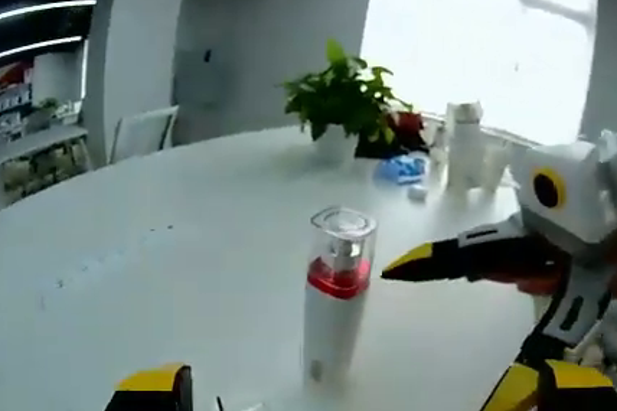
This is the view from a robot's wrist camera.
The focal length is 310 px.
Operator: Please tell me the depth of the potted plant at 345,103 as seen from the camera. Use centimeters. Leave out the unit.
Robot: 84.4
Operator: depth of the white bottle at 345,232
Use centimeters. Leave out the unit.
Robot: 19.3
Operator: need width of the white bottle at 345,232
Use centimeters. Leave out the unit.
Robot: 4.1
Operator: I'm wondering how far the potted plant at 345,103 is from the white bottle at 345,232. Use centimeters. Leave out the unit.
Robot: 76.1
